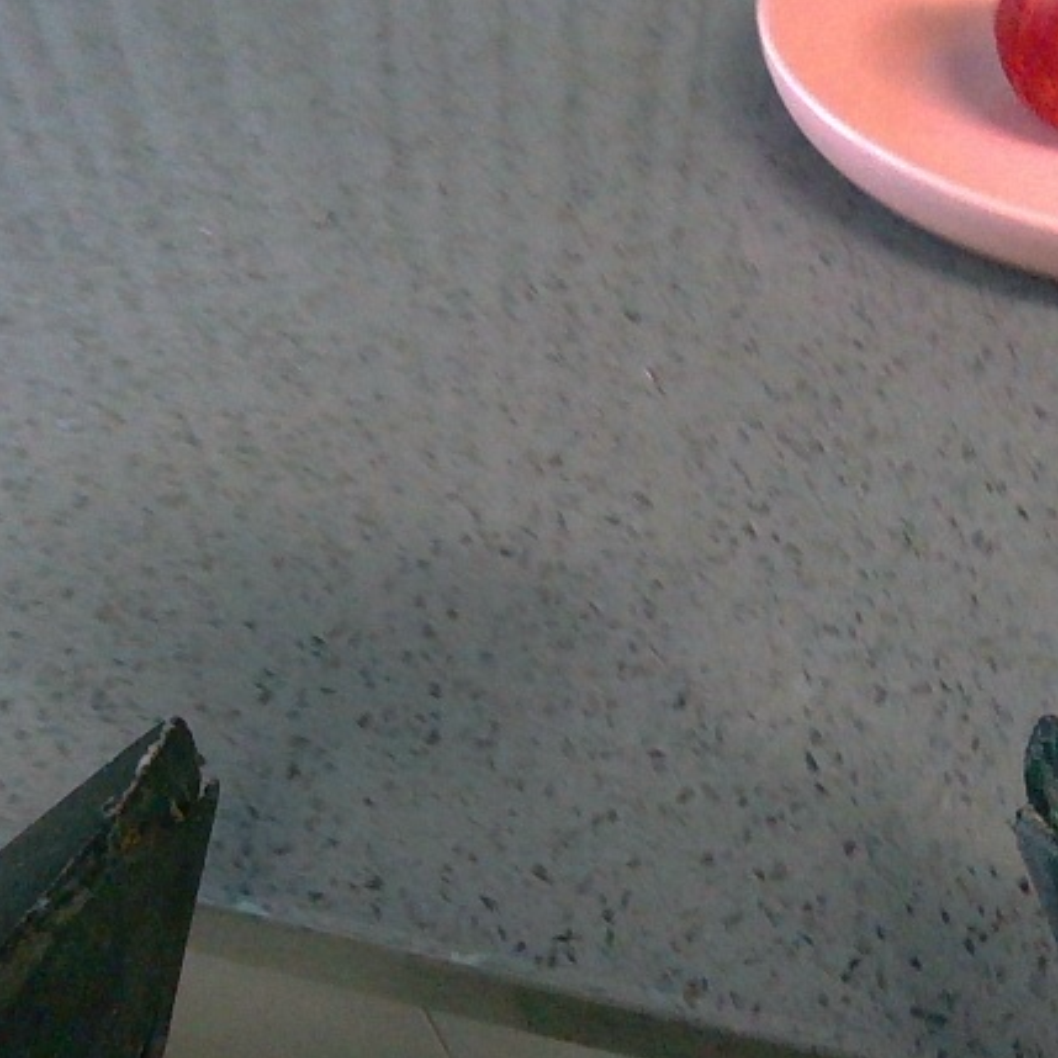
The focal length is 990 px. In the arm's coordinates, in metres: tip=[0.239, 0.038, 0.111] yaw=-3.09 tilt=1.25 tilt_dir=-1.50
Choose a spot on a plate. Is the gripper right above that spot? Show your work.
Plate: pixel (879, 6)
Spot straight below the gripper: (574, 926)
Error right in the image ≈ 0.104 m
Error up in the image ≈ 0.271 m
Image right, in the arm's axes = (cos(yaw), sin(yaw)) = (cos(-3.09), sin(-3.09)) = (-0.999, -0.052)
Image up, in the arm's axes = (-sin(yaw), cos(yaw)) = (0.052, -0.999)
Move = error right * image right + error up * image up = 0.104 * (-0.999, -0.052) + 0.271 * (0.052, -0.999) = (-0.090, -0.276) m
Target = tip + move = (0.239, 0.038) + (-0.090, -0.276) = (0.149, -0.238) m
Length of the move = sqrt((-0.090)^2 + (-0.276)^2) = 0.290 m
Lined up (within 0.02 m)? 0.290 >= 0.02, so no
